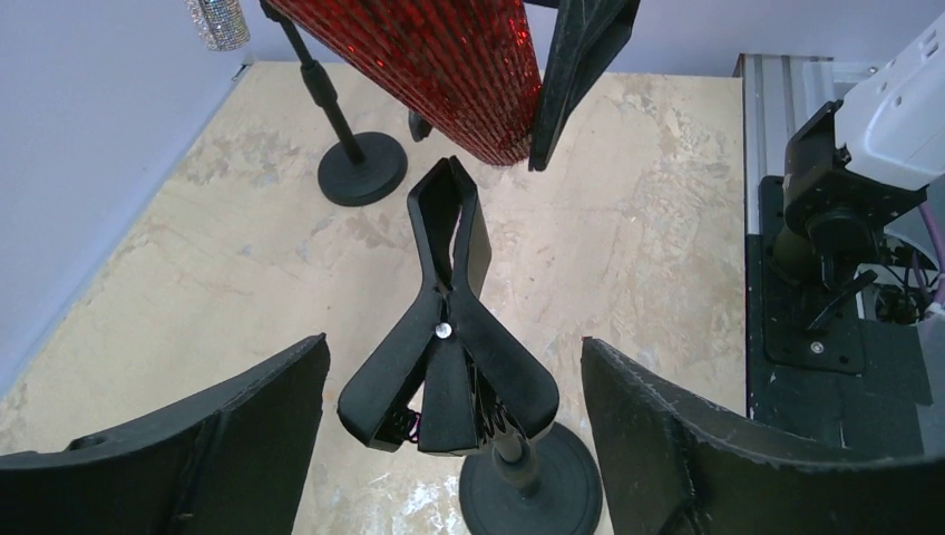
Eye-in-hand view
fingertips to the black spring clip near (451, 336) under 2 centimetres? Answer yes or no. no
